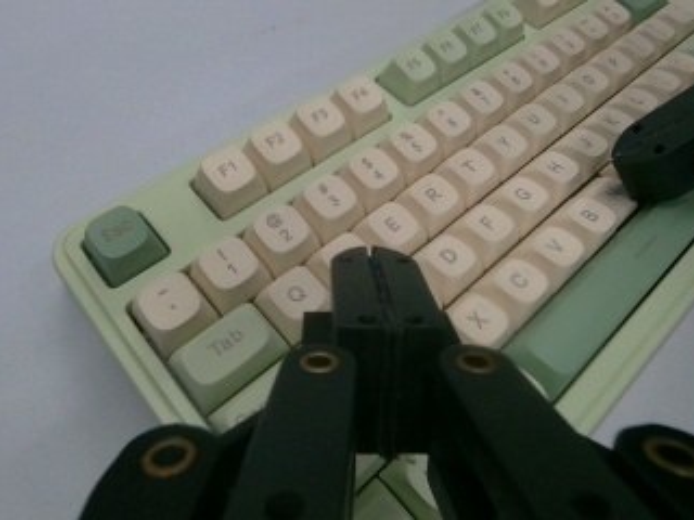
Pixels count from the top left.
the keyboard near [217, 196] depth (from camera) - 137 mm
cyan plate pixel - not in view
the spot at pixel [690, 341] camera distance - 160 mm
